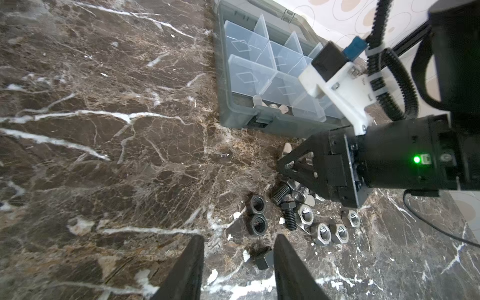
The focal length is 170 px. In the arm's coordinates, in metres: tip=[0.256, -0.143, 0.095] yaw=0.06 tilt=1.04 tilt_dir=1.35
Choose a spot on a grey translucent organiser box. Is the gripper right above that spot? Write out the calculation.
Grey translucent organiser box: at (262, 43)
Going straight down, the gripper lands at: (199, 246)
Error right in the picture: about 0.055 m
Error up in the picture: about 0.264 m
Picture right, in the arm's axes = (cos(yaw), sin(yaw)) = (cos(0.06), sin(0.06)) = (0.998, 0.060)
Picture up, in the arm's axes = (-sin(yaw), cos(yaw)) = (-0.060, 0.998)
Move = error right * picture right + error up * picture up = 0.055 * (0.998, 0.060) + 0.264 * (-0.060, 0.998) = (0.039, 0.267) m
Goal = tip + move = (0.256, -0.143) + (0.039, 0.267) = (0.295, 0.124) m
Distance to move = sqrt(0.039^2 + 0.267^2) = 0.270 m
Lined up (within 0.02 m)? 0.270 >= 0.02, so no
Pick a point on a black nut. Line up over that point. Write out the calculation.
Black nut: at (257, 224)
Going straight down, the gripper lands at: (199, 246)
Error right in the picture: about 0.064 m
Error up in the picture: about 0.022 m
Picture right, in the arm's axes = (cos(yaw), sin(yaw)) = (cos(0.06), sin(0.06)) = (0.998, 0.060)
Picture up, in the arm's axes = (-sin(yaw), cos(yaw)) = (-0.060, 0.998)
Move = error right * picture right + error up * picture up = 0.064 * (0.998, 0.060) + 0.022 * (-0.060, 0.998) = (0.063, 0.026) m
Goal = tip + move = (0.256, -0.143) + (0.063, 0.026) = (0.319, -0.117) m
Distance to move = sqrt(0.063^2 + 0.026^2) = 0.068 m
Lined up already (within 0.02 m)? 0.068 >= 0.02, so no
